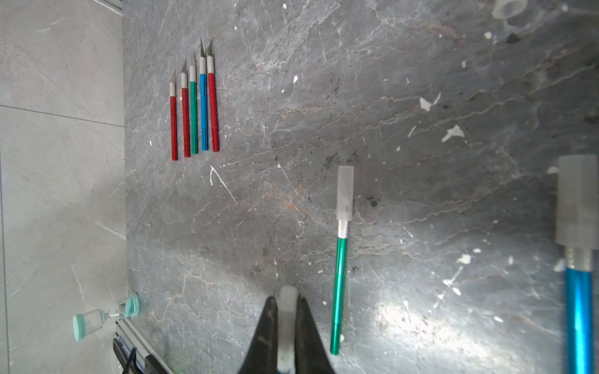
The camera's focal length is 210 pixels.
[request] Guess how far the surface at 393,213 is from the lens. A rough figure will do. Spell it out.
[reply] One hundred fifty-two millimetres
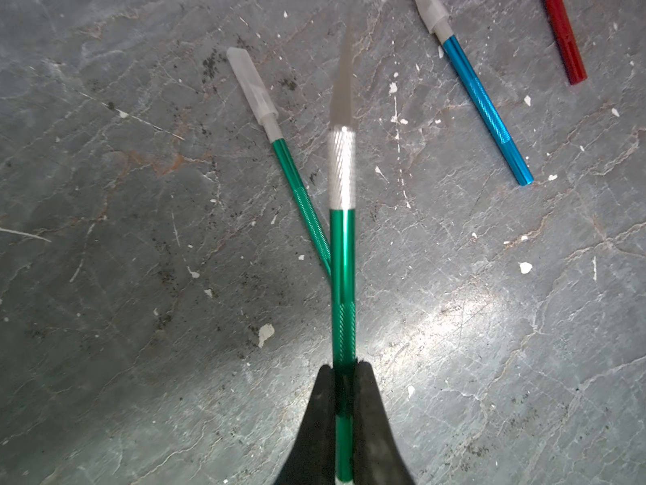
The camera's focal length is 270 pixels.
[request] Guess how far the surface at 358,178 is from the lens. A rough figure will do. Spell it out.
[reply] One hundred fifty-nine millimetres
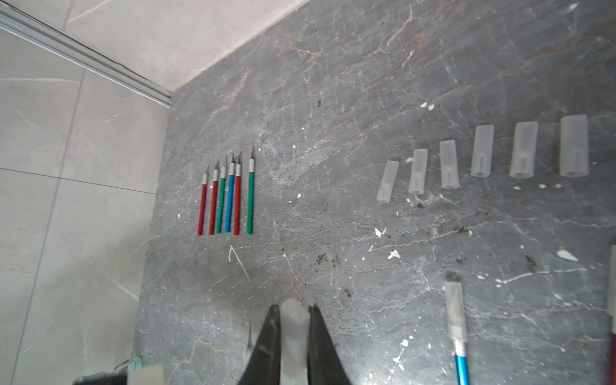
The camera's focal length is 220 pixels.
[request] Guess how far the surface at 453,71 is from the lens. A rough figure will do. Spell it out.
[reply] Two hundred six millimetres
